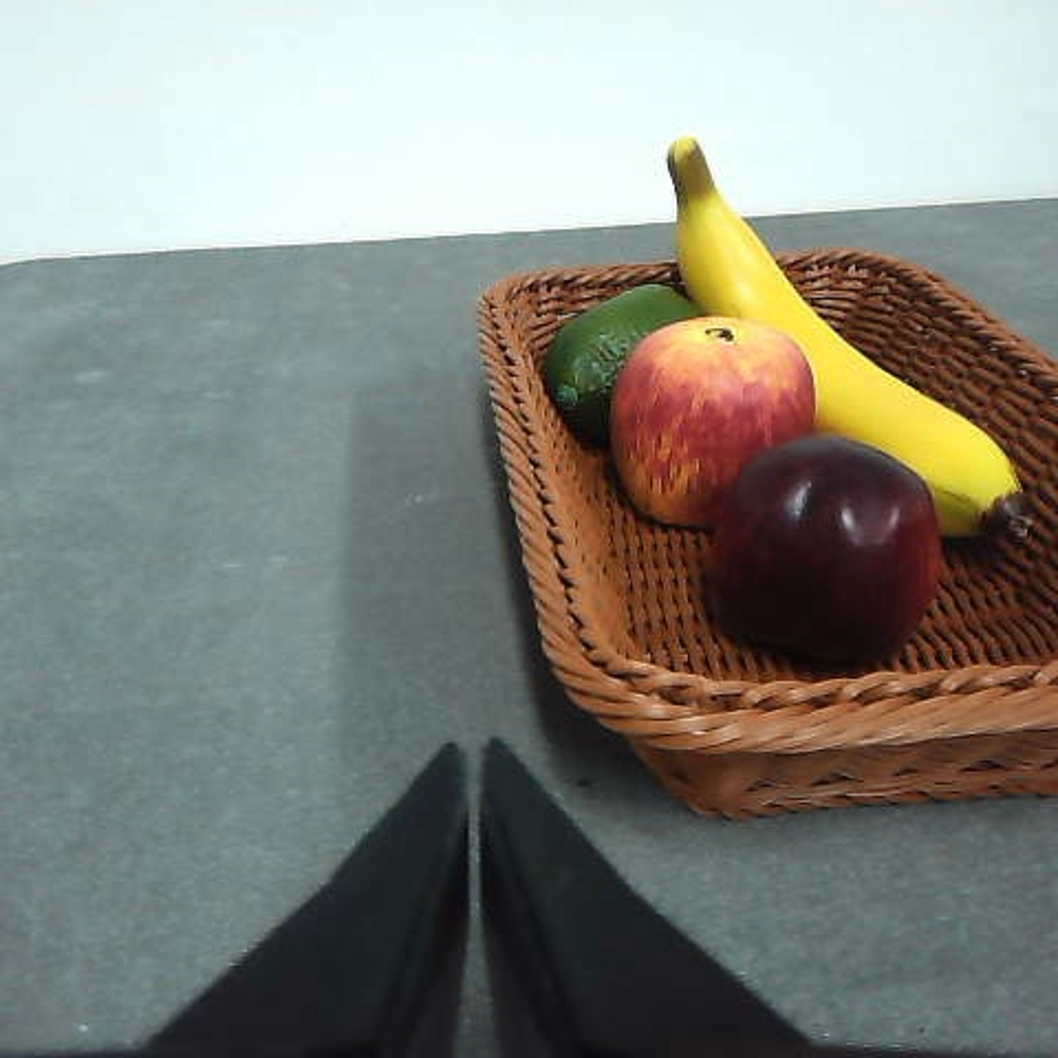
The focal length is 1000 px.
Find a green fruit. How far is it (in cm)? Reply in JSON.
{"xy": [594, 342], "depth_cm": 39.1}
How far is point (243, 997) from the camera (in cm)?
7.2
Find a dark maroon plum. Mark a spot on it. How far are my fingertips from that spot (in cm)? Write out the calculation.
Where the fingertips would meet: pixel (483, 770), depth ≈ 12.3 cm
Dark maroon plum: pixel (827, 552), depth ≈ 26.8 cm
Ahead = object depth - fingertip depth = 26.8 - 12.3 = 14.5 cm
Right of the fingertips ≈ 9.3 cm
Down from the fingertips ≈ -2.4 cm
Straight-line distance = √(ahead² + right² + down²) = √(14.5² + 9.3² + (-2.4)²) = 17.4 cm
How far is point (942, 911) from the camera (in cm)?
23.8
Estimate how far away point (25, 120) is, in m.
0.641
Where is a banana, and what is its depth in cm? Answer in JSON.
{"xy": [730, 274], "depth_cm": 40.2}
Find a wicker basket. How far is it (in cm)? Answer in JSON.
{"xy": [1023, 688], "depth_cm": 21.3}
